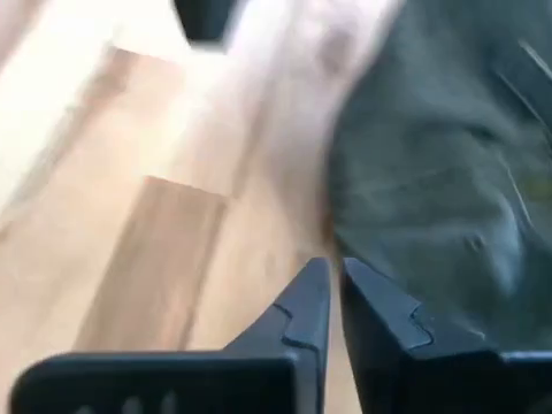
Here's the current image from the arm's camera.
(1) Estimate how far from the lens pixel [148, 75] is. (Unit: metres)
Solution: About 0.196 metres.
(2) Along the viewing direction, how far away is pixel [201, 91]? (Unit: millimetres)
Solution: Depth: 194 millimetres.
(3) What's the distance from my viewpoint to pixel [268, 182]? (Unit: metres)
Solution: Approximately 0.178 metres.
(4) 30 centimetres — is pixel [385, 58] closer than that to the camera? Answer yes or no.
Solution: yes
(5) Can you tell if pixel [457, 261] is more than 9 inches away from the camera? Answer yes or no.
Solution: no
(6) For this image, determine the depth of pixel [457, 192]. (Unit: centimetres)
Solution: About 15.8 centimetres from the camera.
